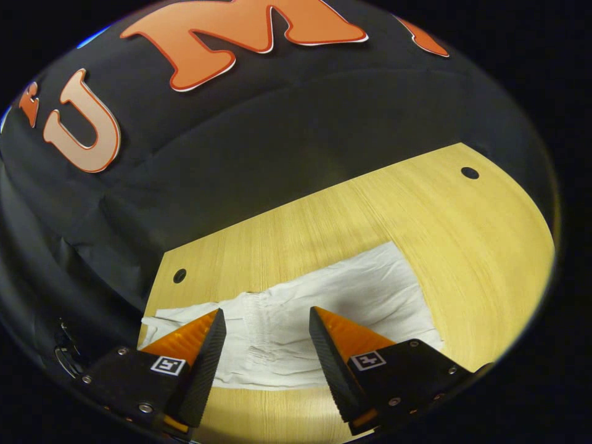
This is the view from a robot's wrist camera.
The depth of the trousers at column 364, row 296 is 26.2 centimetres.
From the viewpoint of this photo, the point at column 149, row 124 is 25.1 centimetres away.
Seen from the camera, the table at column 345, row 222 lies at a depth of 41.9 centimetres.
The direct distance between the point at column 149, row 124 and the trousers at column 364, row 296 works out to 50.0 centimetres.
The scene depth at the point at column 378, row 95 is 28.4 centimetres.
Along the camera's viewing axis, the point at column 398, row 143 is 39.5 centimetres out.
From where the picture was taken, the point at column 250, row 311 is about 31.5 centimetres away.
